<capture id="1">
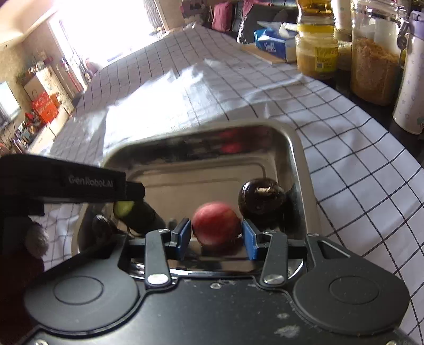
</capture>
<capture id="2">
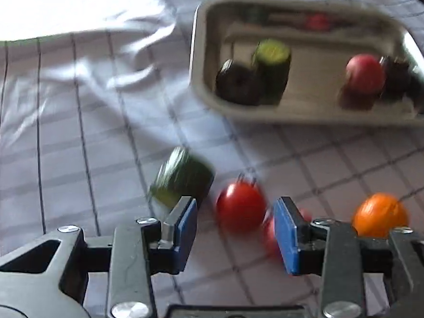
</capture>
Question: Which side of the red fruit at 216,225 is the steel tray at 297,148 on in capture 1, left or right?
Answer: Right.

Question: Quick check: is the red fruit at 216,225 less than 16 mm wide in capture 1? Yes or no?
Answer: No.

